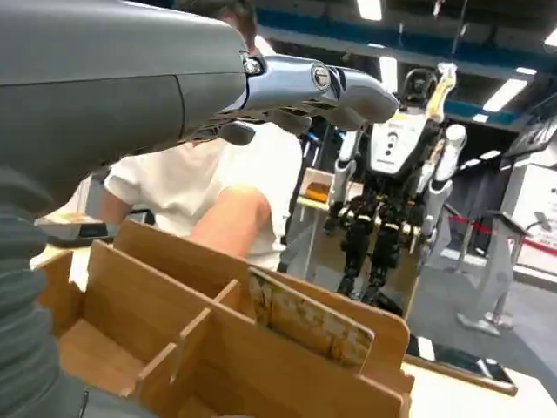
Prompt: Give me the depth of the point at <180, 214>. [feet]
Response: about 3.1 feet

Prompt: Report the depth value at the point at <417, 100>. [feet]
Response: about 6.8 feet

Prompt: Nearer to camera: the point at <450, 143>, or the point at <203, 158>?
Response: the point at <203, 158>

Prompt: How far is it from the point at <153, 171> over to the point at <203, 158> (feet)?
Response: about 0.5 feet

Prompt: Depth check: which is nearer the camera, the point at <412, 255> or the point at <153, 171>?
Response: the point at <153, 171>

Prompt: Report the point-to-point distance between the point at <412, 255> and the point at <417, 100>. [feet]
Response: about 3.0 feet

